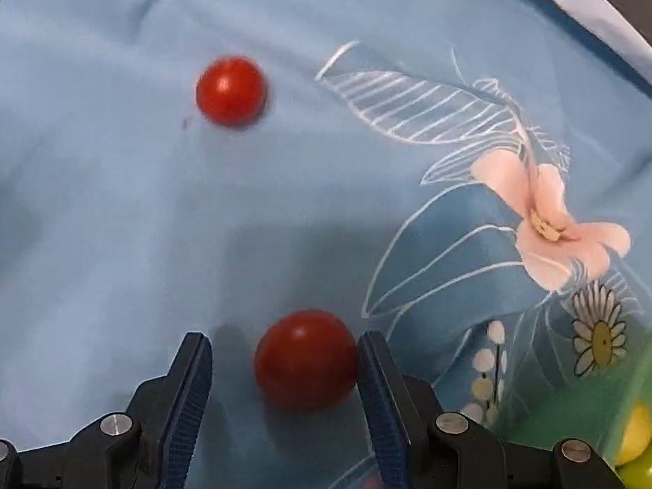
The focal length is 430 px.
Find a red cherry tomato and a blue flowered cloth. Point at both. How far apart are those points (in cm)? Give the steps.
Red cherry tomato: pixel (307, 357), depth ≈ 11.7 cm
Blue flowered cloth: pixel (10, 212), depth ≈ 13.6 cm
Offset in the image plane ≈ 11.7 cm
Depth offset = 13.6 - 11.7 = 1.9 cm
Distance = √(offset in the image plane² + depth offset²) = √(11.7² + 1.9²) = 11.9 cm
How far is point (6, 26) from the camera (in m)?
0.17
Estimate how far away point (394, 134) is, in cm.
18.0
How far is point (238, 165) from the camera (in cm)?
16.9
